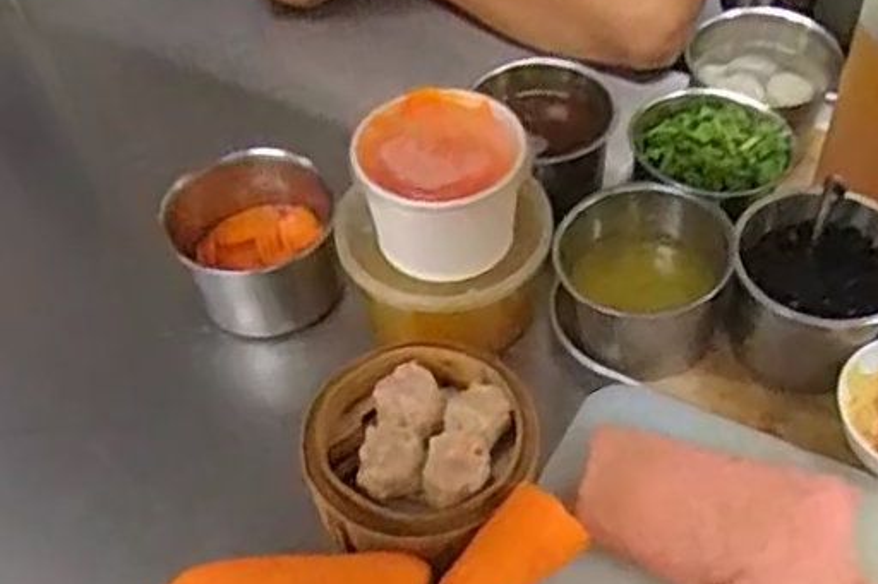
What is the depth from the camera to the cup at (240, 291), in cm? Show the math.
Edge pixels: (253, 147), (253, 339)
Actual span across the view ≈ 14.2 cm
Span in the image = 339 − 147 = 192 px
Focal length ≈ 990 px
Distance = focal length × actual span / span in the image = 990 × 14.2 / 192 = 73.2 cm
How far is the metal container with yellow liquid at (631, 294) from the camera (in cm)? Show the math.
Edge pixels: (643, 182), (643, 382)
Actual span across the view ≈ 14.3 cm
Span in the image = 382 − 182 = 200 px
Distance = focal length × actual span / span in the image = 990 × 14.3 / 200 = 70.8 cm
